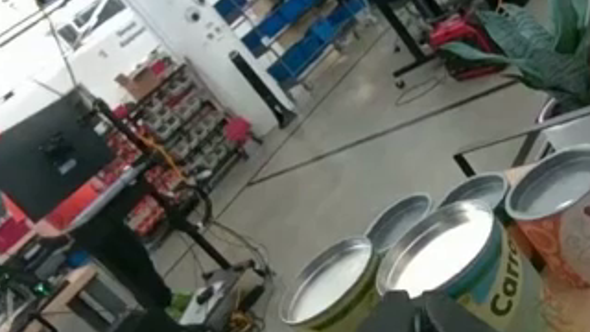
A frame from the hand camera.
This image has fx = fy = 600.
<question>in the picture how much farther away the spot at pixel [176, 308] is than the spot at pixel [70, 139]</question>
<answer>Approximately 1.8 ft</answer>
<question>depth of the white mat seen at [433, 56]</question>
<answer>Can't see any white mat</answer>
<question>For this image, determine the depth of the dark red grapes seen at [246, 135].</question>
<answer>Not found</answer>
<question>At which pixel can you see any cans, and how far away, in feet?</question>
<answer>[456, 259], 0.8 ft</answer>
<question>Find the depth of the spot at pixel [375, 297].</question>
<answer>Approximately 1.0 ft</answer>
